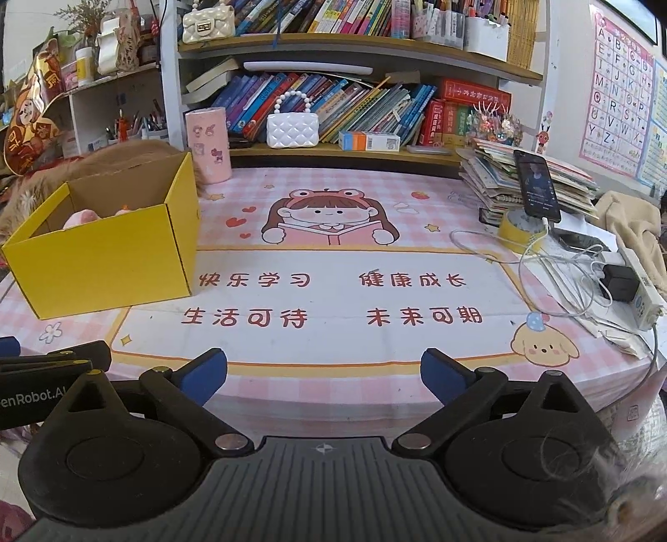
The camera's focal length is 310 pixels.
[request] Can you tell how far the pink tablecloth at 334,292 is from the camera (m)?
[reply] 0.358 m
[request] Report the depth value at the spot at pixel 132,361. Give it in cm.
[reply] 26.4 cm
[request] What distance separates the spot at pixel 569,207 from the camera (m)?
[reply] 0.471 m
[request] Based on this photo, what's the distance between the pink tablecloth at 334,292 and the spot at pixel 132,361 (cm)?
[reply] 23.5 cm
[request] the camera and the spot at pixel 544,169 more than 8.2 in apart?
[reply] yes
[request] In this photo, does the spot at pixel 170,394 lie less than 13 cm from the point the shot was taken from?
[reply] yes
